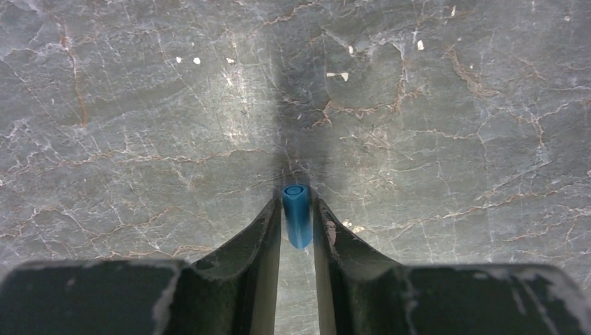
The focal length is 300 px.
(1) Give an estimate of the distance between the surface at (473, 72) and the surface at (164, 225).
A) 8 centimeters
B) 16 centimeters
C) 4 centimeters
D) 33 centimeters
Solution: B)
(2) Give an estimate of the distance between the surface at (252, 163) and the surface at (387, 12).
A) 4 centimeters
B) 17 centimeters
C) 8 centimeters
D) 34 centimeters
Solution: C)
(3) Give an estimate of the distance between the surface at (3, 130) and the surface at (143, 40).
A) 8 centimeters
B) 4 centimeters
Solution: A)
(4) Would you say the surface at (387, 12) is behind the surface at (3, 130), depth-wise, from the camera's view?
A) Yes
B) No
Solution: B)
